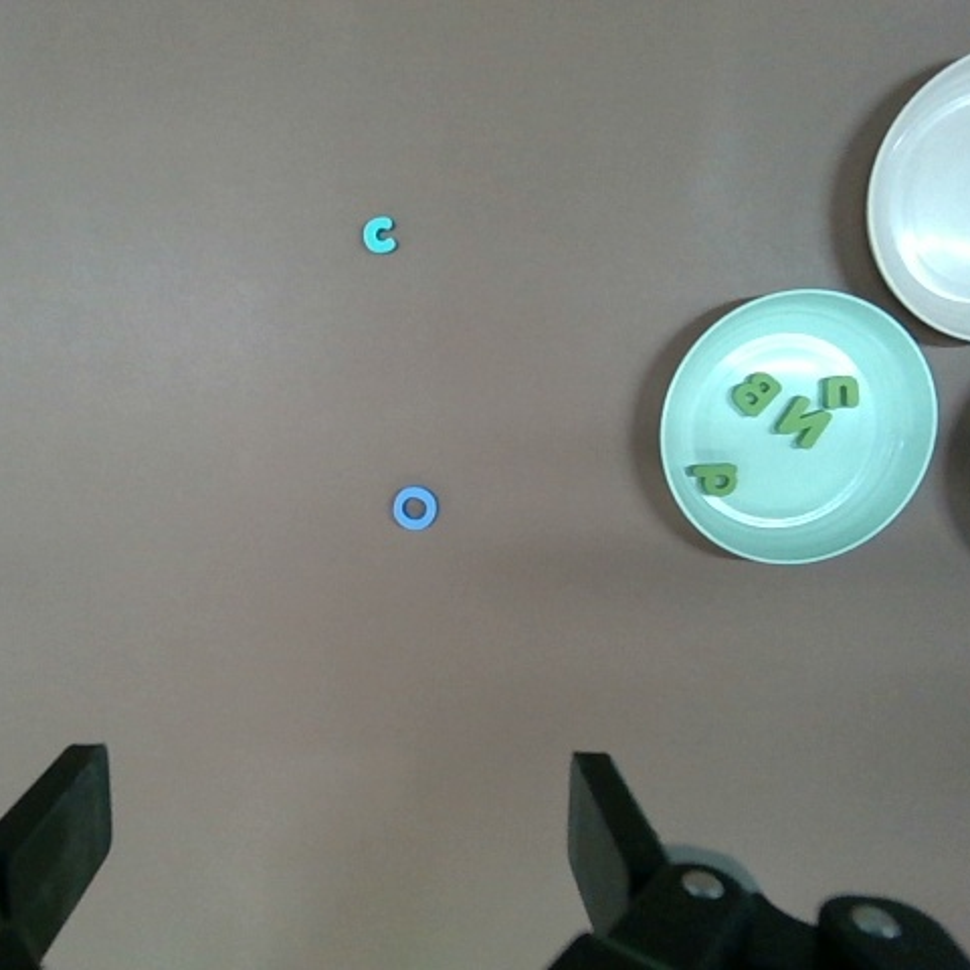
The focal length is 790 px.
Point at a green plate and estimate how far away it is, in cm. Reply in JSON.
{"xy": [829, 488], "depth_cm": 58.6}
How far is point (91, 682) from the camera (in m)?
0.63
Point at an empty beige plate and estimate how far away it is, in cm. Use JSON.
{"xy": [962, 192], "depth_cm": 55.1}
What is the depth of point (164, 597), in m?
0.62
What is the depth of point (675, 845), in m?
0.64
